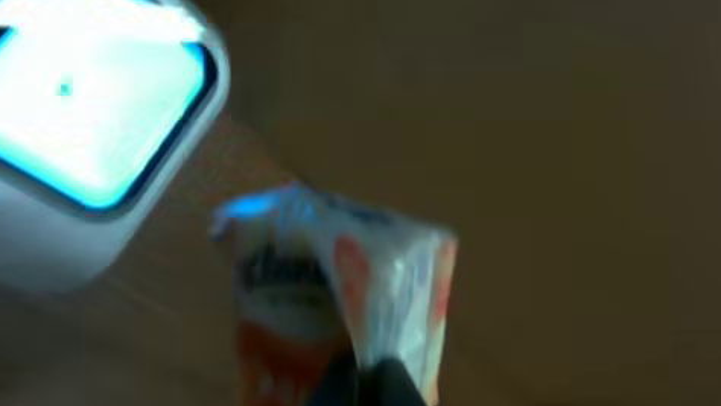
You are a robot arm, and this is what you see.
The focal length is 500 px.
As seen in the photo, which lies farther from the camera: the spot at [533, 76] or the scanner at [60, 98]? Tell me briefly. The spot at [533, 76], it's more distant.
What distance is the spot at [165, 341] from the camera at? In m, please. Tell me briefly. Around 0.265 m.
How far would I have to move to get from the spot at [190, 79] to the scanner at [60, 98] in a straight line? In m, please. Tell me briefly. About 0.046 m, straight-line.
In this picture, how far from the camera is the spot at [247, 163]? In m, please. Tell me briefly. 0.320 m, roughly.
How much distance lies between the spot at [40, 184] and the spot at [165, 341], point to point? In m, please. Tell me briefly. About 0.128 m apart.
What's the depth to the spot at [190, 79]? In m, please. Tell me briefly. 0.194 m from the camera.
